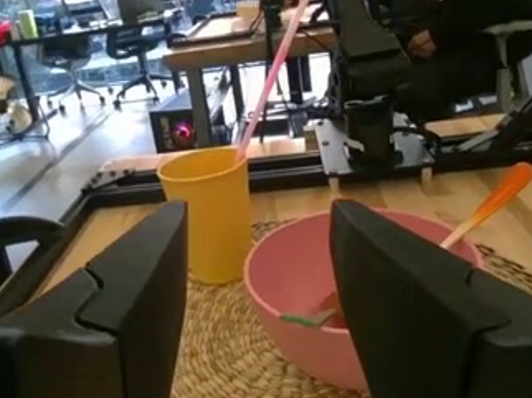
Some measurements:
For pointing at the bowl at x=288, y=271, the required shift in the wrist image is down.
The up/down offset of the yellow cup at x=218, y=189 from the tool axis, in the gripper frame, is 14cm down.
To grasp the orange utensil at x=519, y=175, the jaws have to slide right.
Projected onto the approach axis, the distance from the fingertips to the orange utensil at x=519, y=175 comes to 23cm.
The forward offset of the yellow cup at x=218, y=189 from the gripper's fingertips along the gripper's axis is 30cm.
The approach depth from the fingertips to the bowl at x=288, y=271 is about 25cm.
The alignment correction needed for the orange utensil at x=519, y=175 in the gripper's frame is 20cm right and 9cm down.
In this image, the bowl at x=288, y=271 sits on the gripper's right.
